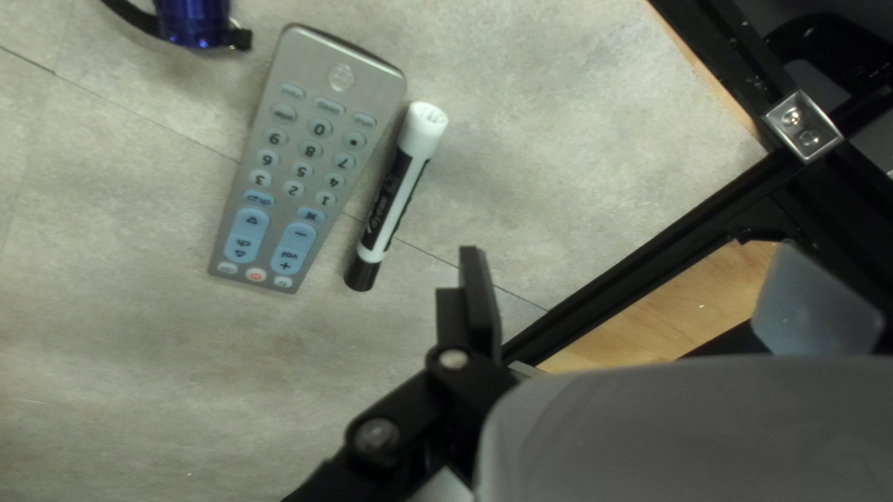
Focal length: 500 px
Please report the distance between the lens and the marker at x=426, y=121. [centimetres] Roughly 21.6 cm.
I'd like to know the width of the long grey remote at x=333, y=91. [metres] Maybe 0.047 m.
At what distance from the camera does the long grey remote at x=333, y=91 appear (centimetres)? Its depth is about 18.9 cm.
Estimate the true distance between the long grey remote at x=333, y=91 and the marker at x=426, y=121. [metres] approx 0.044 m
